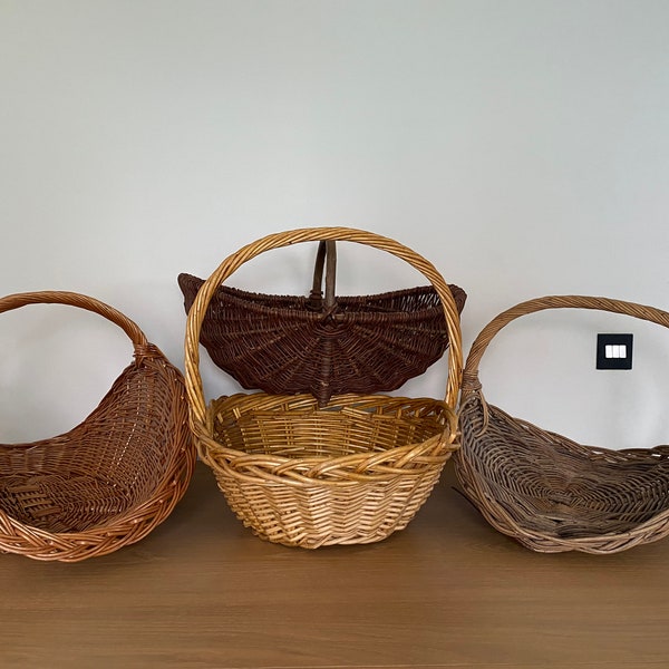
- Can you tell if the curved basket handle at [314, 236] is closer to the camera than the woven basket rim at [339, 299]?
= Yes
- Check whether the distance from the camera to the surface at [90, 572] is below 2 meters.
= Yes
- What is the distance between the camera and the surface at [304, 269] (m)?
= 2.0
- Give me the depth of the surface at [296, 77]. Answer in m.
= 1.9
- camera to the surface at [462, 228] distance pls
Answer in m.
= 2.0
